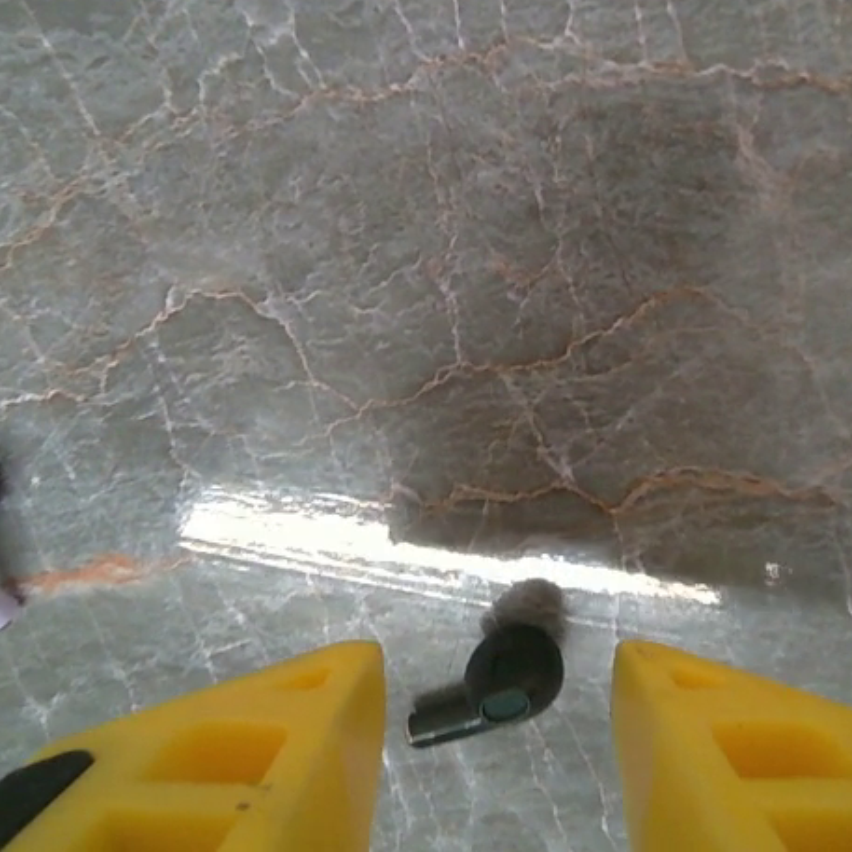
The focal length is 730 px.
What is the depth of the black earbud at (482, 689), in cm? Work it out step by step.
Physical span ≈ 1.1 cm
Edges: (472, 655), (494, 728)
Span in the image = √((494 - 472)² + (728 - 655)²) = 76 px
Distance from the camera = focal length × physical span / span in the image = 730 × 1.1 / 76 = 10.6 cm
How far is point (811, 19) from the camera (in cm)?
8.6
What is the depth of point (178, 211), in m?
0.105
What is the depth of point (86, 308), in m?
0.112
